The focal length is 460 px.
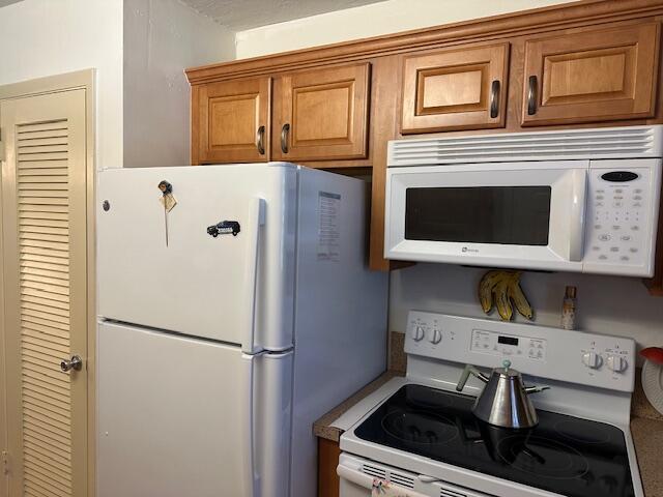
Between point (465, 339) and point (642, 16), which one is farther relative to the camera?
point (465, 339)

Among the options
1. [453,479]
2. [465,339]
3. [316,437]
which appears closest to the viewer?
[453,479]

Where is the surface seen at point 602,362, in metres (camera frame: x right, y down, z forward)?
(0.89, 0.38, 1.53)

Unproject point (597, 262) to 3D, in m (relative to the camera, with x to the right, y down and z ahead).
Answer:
(0.73, 0.04, 1.27)

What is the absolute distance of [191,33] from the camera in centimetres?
197

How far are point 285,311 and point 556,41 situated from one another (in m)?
1.09

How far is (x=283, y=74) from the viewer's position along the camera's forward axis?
1.75 m

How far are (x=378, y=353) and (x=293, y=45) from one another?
1404mm

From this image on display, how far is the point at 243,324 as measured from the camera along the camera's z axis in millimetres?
1264

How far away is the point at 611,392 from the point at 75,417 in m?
1.99

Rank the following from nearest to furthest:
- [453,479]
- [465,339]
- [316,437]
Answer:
[453,479], [316,437], [465,339]

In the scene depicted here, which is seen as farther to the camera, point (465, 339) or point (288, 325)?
point (465, 339)

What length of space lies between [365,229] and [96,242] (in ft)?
3.08

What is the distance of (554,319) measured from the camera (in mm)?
1683

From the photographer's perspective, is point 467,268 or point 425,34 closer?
point 425,34

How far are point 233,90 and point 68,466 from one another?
168cm

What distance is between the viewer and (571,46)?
1.32 meters

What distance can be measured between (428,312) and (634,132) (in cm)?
94

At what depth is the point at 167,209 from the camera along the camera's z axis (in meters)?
1.40

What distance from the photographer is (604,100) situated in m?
1.29

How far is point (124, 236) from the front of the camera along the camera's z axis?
1496 millimetres

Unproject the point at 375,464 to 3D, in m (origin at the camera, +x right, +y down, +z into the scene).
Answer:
(0.13, 0.62, 1.33)

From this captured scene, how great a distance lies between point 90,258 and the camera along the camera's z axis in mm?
1779
